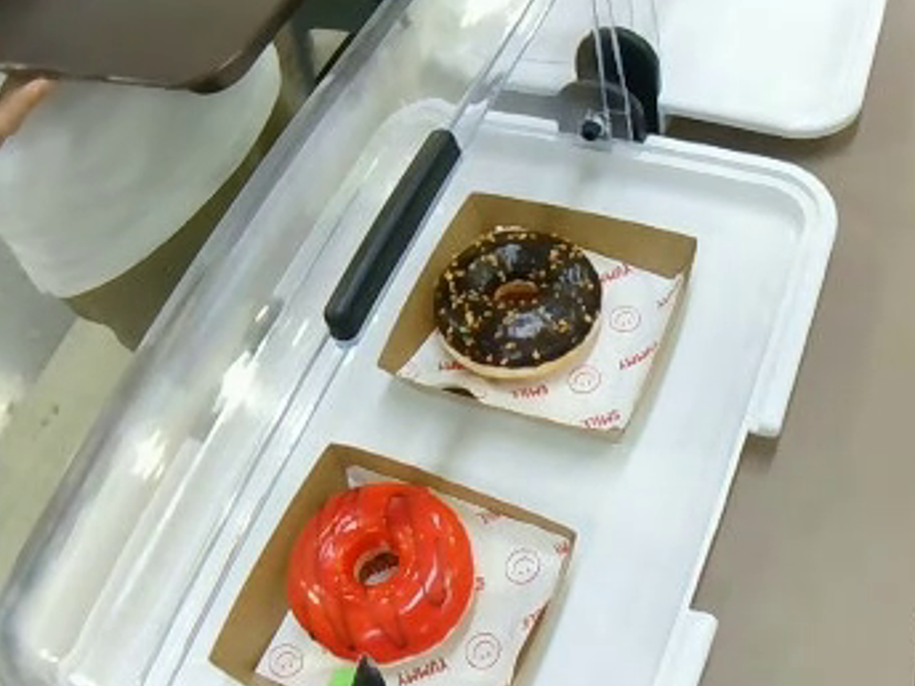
**Question:** Taking horizontal pixel position as a number rising toward the right, does the red donut at <360, 610> score higher than the chocolate donut at <520, 296>?
(A) no
(B) yes
**Answer:** (A) no

**Question:** Sweeping a ruler's edge top-to-bottom across the picture, which object does it meet first, the red donut at <360, 610> or the chocolate donut at <520, 296>?
(A) the chocolate donut
(B) the red donut
**Answer:** (A) the chocolate donut

**Question:** If the robot visits the red donut at <360, 610> first and then the chocolate donut at <520, 296>, which way does it travel between them, right or left?
(A) left
(B) right
**Answer:** (B) right

